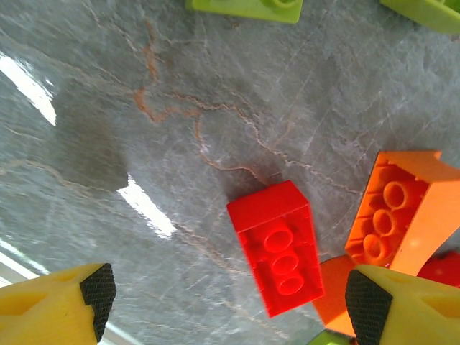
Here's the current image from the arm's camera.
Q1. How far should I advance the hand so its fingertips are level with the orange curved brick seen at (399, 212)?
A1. approx. 4.1 centimetres

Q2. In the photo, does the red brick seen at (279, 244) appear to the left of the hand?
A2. no

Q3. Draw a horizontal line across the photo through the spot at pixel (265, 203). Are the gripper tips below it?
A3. yes

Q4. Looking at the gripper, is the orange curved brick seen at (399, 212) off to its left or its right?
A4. right

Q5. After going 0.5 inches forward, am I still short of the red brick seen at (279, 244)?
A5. yes

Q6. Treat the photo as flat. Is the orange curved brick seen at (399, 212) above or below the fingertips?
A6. above

